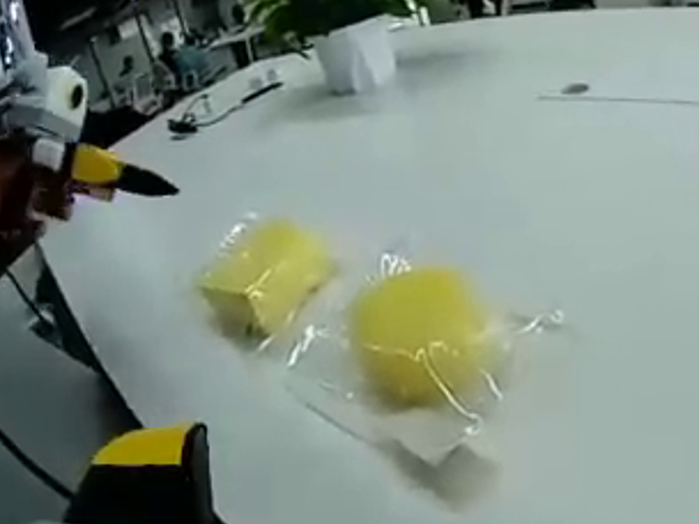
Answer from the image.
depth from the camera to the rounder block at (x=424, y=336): 0.245 m
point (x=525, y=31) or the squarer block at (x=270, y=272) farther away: point (x=525, y=31)
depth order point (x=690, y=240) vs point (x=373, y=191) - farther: point (x=373, y=191)
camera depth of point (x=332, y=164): 0.610 m
